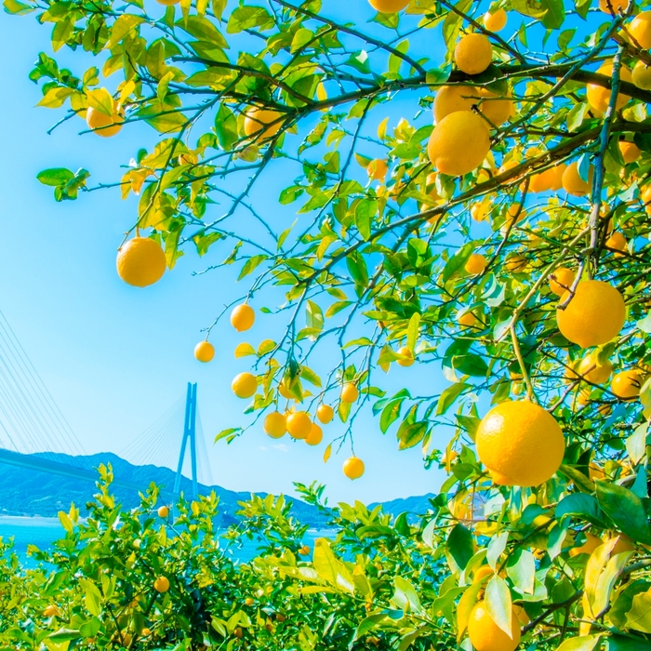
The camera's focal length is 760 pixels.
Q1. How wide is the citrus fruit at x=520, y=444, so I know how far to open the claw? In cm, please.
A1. About 7.2cm, judging by the image.

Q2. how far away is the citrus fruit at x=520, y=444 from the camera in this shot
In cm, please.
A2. The depth is 65.9cm.

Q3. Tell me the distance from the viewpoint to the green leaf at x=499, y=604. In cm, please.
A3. About 66.8cm.

